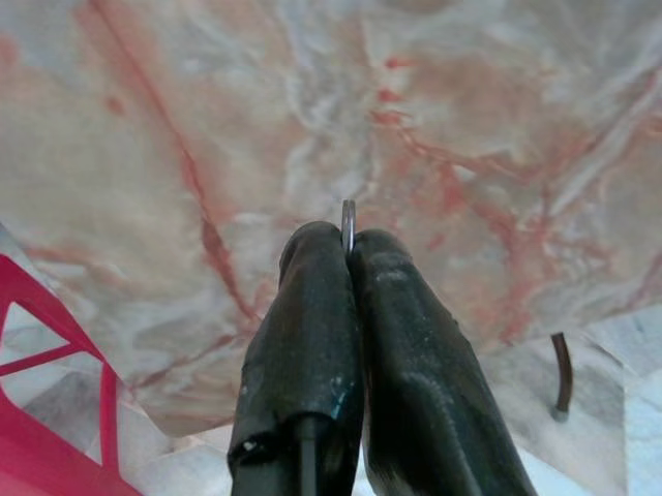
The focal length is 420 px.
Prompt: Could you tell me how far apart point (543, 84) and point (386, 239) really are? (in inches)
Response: 12.0 in

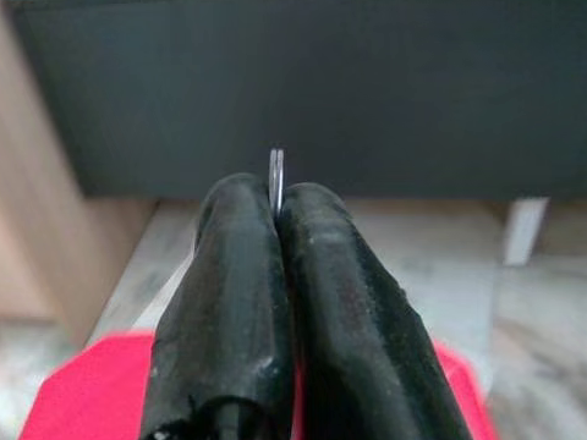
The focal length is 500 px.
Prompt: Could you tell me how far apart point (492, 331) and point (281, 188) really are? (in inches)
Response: 32.0 in

